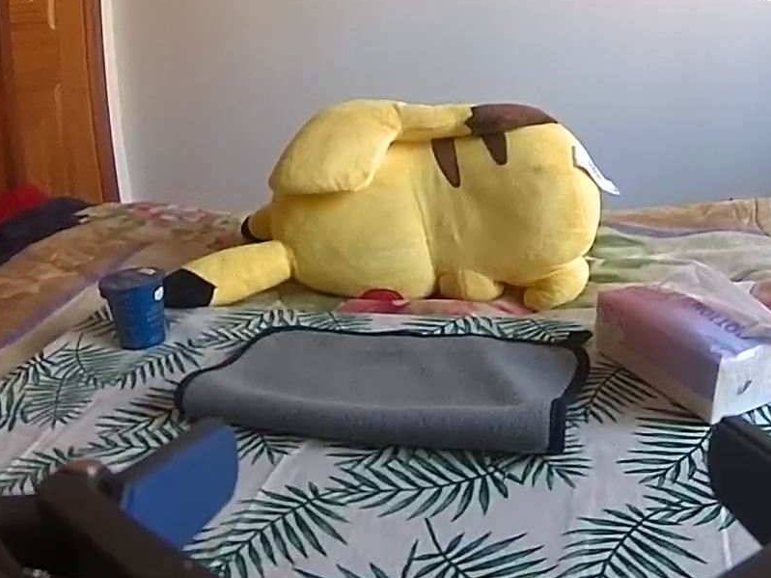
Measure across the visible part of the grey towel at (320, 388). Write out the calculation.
True size ≈ 29.1 cm
Edges: (181, 385), (575, 394)
Size in the image = √((575 − 181)² + (394 − 385)²) = 394 px
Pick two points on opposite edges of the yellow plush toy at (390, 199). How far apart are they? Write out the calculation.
True size ≈ 21.0 cm
Edges: (390, 289), (392, 101)
Size in the image = √((392 − 390)² + (289 − 101)²) = 188 px
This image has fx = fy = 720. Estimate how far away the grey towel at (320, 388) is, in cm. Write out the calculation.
Depth = focal length × true size / size in the image = 720 × 29.1 / 394 = 53.2 cm
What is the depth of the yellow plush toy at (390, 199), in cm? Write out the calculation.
Depth = focal length × true size / size in the image = 720 × 21.0 / 188 = 80.4 cm
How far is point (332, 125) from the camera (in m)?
0.77
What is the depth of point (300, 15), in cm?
174.4
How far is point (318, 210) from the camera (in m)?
0.76
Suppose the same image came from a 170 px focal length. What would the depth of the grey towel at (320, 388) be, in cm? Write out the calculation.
Depth = focal length × true size / size in the image = 170 × 29.1 / 394 = 12.6 cm
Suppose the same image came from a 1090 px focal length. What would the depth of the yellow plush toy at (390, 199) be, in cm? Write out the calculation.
Depth = focal length × true size / size in the image = 1090 × 21.0 / 188 = 121.8 cm
